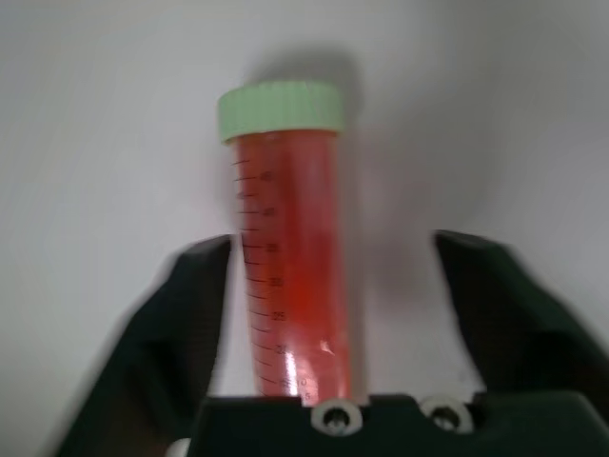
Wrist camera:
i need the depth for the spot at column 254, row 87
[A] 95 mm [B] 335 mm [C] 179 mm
A
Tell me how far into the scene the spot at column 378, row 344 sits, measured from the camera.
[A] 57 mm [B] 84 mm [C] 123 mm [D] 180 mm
C
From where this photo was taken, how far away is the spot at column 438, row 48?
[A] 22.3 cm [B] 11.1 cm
B
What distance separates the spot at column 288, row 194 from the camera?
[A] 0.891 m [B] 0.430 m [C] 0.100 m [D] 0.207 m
C
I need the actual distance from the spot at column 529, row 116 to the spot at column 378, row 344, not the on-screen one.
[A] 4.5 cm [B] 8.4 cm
B
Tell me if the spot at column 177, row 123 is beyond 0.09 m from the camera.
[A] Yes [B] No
A
